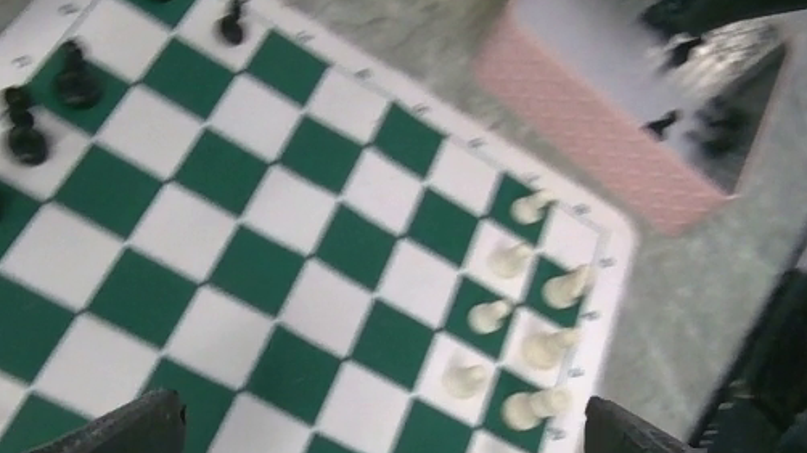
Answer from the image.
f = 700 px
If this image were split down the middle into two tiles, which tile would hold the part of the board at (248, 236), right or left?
left
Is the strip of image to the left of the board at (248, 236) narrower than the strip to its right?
yes
